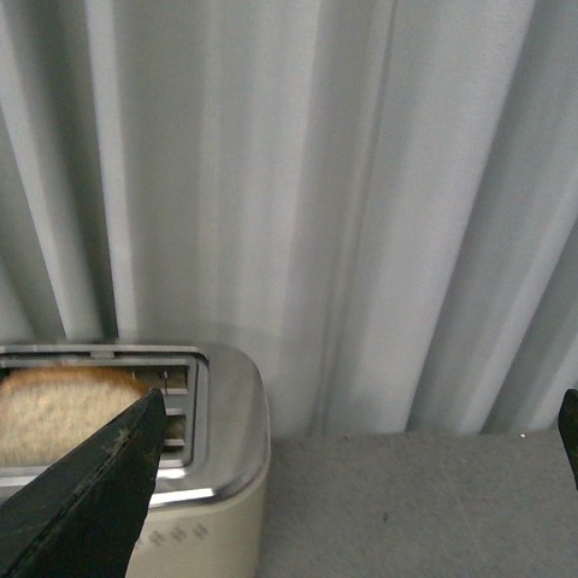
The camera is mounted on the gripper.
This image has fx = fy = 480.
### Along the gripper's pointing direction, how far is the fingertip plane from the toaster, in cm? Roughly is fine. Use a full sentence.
Ignoring sideways offset, the toaster is ahead of the fingertips along the approach axis by 12 centimeters.

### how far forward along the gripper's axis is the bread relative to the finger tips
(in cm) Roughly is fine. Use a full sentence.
Ignoring sideways offset, the bread is ahead of the fingertips along the approach axis by 17 centimeters.

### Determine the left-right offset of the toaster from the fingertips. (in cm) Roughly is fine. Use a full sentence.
With respect to the gripper tips, the lateral displacement of the toaster is 8 centimeters to the left.

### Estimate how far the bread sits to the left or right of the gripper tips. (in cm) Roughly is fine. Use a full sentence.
Laterally, the bread lies away from the gripper tips by 19 centimeters to the left.

